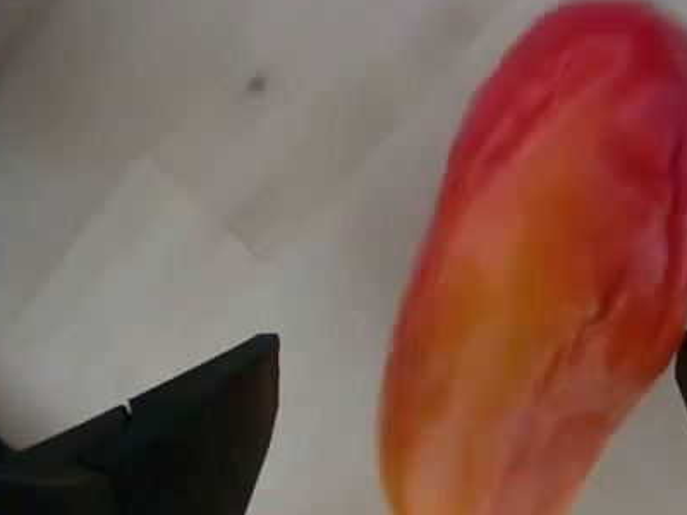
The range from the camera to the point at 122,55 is 16 centimeters.
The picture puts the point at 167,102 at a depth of 16 centimeters.
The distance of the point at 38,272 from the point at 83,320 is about 2 centimeters.
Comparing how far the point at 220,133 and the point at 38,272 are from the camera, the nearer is the point at 220,133.
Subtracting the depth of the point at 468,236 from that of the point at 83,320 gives 9 centimeters.
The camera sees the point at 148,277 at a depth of 17 centimeters.
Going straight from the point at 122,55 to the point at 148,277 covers 6 centimeters.
